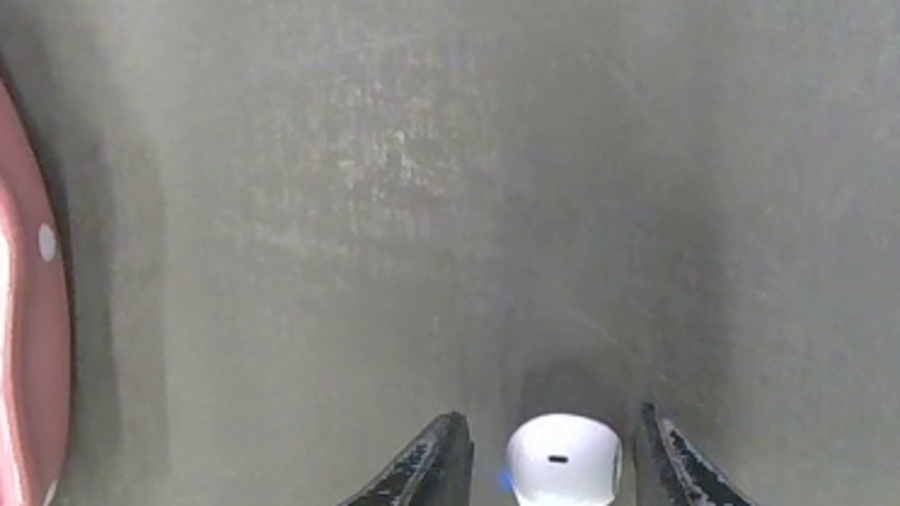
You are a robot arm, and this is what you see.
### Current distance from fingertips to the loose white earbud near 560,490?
0.8 centimetres.

